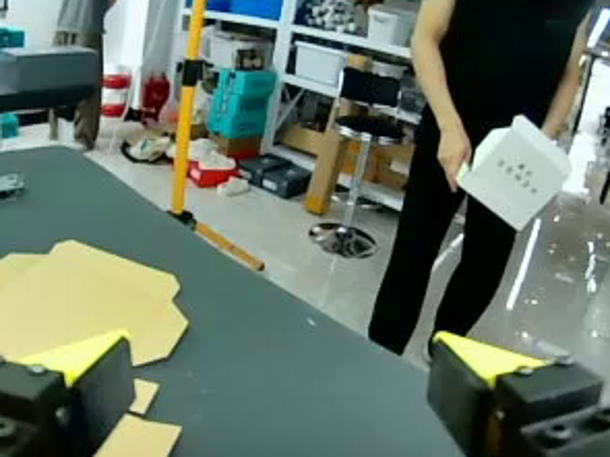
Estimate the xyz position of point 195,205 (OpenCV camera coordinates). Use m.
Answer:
(-0.629, -0.124, 2.439)

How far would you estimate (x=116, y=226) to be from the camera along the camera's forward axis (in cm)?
62.3

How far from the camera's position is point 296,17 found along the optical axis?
2737 millimetres

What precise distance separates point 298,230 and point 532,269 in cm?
149.8

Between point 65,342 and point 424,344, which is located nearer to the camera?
point 65,342

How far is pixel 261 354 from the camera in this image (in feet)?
1.507

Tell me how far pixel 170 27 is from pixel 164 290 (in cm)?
359.0

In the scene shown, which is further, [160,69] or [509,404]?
[160,69]

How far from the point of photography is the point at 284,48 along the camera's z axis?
2.809m

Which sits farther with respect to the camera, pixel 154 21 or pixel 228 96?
pixel 154 21

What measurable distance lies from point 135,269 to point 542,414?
536 millimetres

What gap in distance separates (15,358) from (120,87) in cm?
359.8

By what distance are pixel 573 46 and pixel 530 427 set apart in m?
1.103

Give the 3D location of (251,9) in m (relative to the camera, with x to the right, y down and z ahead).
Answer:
(-0.390, -1.624, 2.914)

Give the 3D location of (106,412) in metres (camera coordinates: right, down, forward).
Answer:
(-0.053, 0.053, 0.104)

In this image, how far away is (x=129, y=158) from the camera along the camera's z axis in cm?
282.1

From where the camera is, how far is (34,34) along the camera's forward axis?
2.633 metres

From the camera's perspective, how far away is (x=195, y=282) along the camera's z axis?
551 mm

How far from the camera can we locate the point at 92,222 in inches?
24.22

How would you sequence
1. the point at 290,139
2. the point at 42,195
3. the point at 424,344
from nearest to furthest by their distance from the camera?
the point at 42,195
the point at 424,344
the point at 290,139

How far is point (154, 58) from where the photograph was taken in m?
3.432

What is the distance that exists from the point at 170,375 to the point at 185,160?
37.41 inches

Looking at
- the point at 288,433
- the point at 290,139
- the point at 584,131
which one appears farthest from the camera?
the point at 584,131
